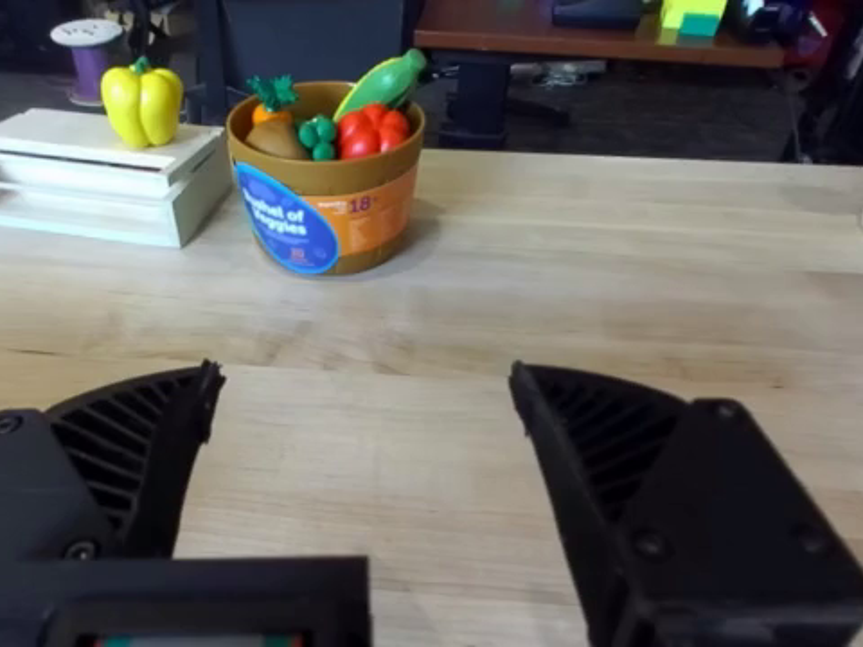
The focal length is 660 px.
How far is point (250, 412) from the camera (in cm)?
37.9
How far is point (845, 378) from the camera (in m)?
0.400
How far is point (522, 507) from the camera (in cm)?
33.0
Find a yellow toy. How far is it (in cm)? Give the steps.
Location: (142, 90)
Edge pixels: (108, 117), (182, 89)
Size in pixels = √((182 − 108)² + (117 − 89)²) = 79 px
Physical size ≈ 5.9 cm
Depth = focal length × physical size ÷ size in pixels = 660 × 5.9 ÷ 79 = 49.3 cm
